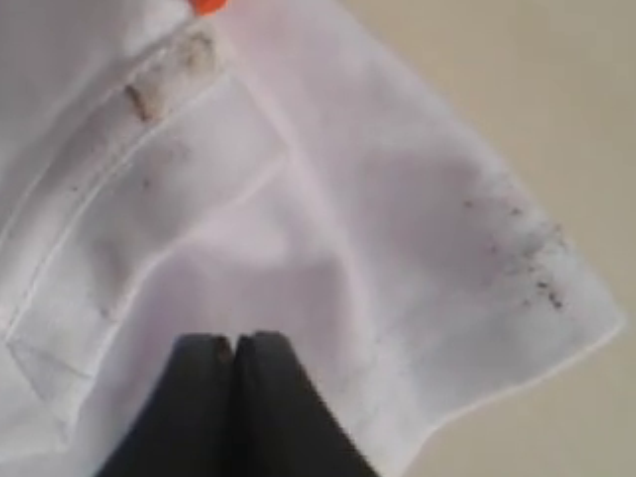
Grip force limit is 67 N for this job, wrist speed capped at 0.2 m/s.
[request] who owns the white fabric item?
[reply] Can't tell who owns it from a photo.
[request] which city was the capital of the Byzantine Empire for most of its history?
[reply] Constantinople was its capital for most of its history.
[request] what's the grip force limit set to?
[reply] 67 N
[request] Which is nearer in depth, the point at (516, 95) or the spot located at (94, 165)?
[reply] The spot located at (94, 165).
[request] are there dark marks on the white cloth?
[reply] Yes, several dark spots.
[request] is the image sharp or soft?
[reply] Soft and a bit blurry.
